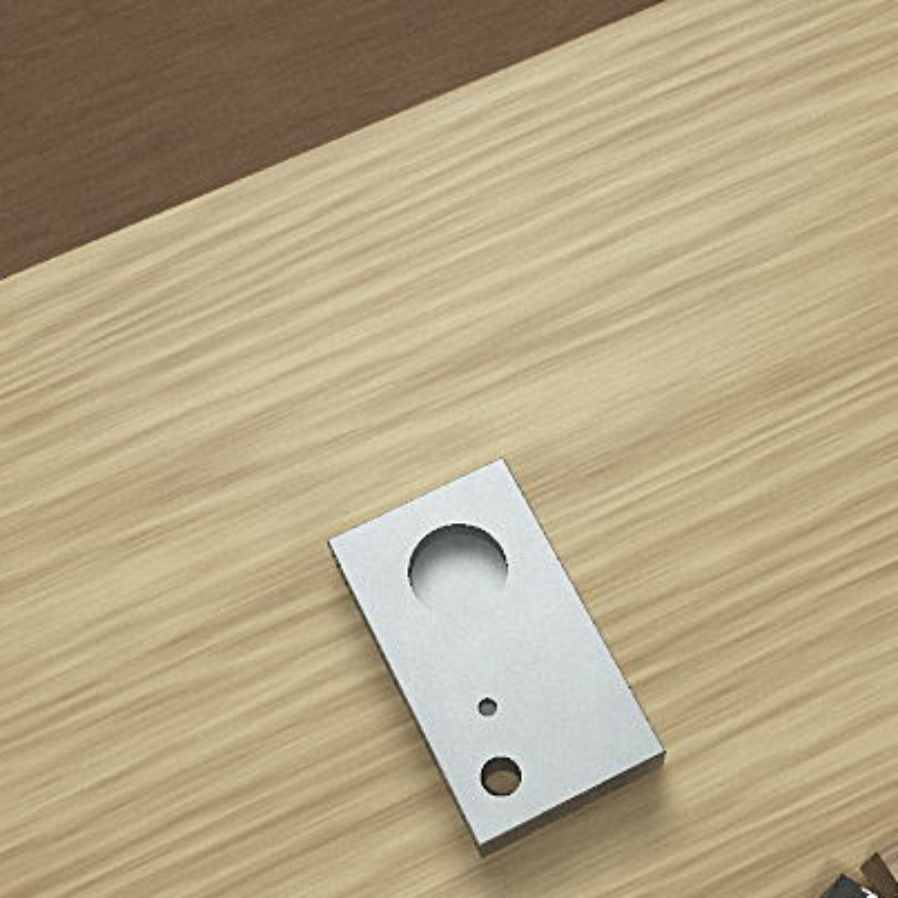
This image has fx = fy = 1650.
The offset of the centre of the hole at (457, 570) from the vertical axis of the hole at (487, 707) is 1.4 inches.
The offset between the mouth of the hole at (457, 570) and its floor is 0.3 inches.
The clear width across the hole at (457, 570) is 1.0 inches.
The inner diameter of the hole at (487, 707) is 0.2 inches.
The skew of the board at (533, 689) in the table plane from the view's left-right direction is 64 degrees.
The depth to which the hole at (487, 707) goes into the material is 0.2 inches.
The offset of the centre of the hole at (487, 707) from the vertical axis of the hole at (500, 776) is 0.7 inches.
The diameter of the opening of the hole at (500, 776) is 0.4 inches.
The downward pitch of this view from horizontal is 66 degrees.
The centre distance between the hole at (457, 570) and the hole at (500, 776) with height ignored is 2.1 inches.
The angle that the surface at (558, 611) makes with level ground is 0 degrees.
